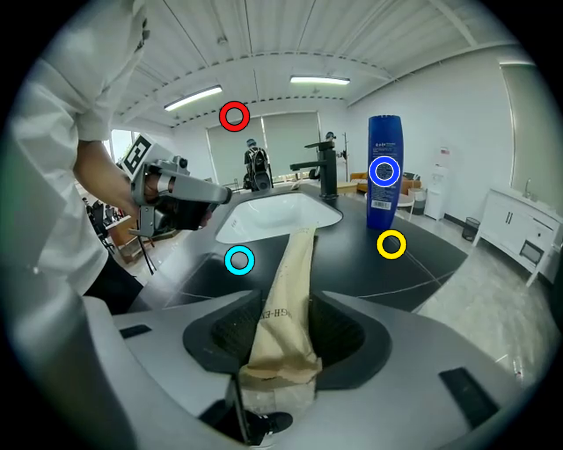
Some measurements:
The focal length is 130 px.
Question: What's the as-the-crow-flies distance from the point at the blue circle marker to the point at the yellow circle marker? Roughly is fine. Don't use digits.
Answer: Eleven centimetres.

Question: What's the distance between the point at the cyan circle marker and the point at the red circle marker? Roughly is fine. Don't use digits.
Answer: Four hundred fifty-nine centimetres.

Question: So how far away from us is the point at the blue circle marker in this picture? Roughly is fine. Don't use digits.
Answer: Sixteen centimetres.

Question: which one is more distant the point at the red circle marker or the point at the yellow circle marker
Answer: The point at the red circle marker.

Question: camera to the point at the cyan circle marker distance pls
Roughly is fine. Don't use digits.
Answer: Nineteen centimetres.

